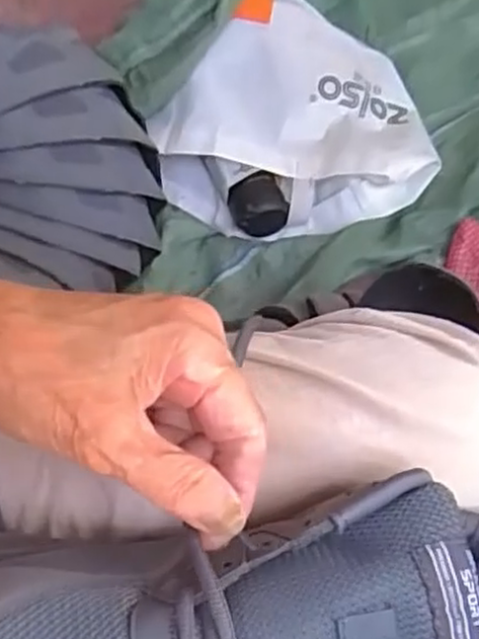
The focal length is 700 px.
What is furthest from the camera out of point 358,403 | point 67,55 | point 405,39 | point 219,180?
point 405,39

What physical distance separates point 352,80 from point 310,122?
0.224 ft

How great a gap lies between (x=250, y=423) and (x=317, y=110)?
2.064 ft

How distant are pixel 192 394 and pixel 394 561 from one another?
0.09 m

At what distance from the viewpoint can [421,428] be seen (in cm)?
29.4

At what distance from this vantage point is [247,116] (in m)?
0.81

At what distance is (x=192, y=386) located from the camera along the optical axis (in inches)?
9.61

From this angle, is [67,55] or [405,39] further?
[405,39]

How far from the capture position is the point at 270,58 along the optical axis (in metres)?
0.81

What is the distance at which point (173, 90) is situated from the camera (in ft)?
2.66

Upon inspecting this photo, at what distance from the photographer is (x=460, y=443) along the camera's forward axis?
0.29m

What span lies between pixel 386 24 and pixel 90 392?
0.82 meters

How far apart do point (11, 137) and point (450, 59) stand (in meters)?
0.54

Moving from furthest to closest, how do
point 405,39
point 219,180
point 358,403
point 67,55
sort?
point 405,39, point 219,180, point 67,55, point 358,403

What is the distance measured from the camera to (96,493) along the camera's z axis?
30.7cm

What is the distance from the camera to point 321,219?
0.81m

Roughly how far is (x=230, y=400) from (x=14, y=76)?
49.9 cm

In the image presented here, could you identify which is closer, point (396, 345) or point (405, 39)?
point (396, 345)

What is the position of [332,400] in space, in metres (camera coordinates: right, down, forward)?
(0.041, 0.036, 0.304)

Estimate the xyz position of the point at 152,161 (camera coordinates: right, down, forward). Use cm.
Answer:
(-8.0, -14.4, 70.8)

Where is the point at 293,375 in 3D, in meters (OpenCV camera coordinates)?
(0.025, 0.026, 0.314)

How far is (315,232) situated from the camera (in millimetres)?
819

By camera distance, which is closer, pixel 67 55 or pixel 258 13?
pixel 67 55
